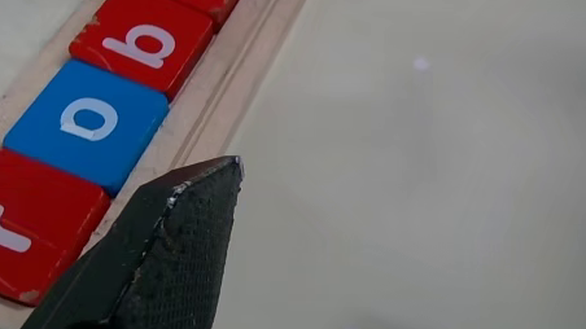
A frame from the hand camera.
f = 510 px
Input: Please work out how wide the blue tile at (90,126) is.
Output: It's about 32 mm across.
